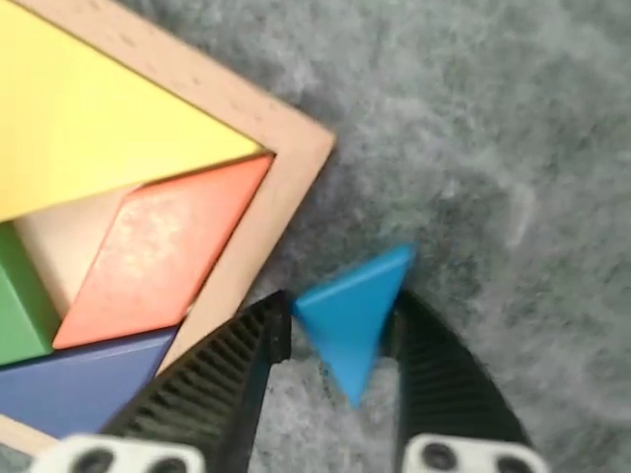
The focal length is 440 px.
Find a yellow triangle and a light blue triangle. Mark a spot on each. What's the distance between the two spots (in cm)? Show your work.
Yellow triangle: at (89, 129), depth: about 9.6 cm
Light blue triangle: at (350, 314), depth: about 11.1 cm
Difference in the image plane: about 7.2 cm
Depth difference = 11.1 - 9.6 = 1.5 cm
Total distance = sqrt(difference in the image plane^2 + depth difference^2) = sqrt(7.2^2 + 1.5^2) = 7.4 cm
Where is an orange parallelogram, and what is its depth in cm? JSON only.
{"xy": [158, 247], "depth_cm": 10.7}
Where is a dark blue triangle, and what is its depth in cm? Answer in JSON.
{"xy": [78, 384], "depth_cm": 12.0}
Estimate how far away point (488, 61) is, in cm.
9.9
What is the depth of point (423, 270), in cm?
11.5
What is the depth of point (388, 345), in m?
0.114
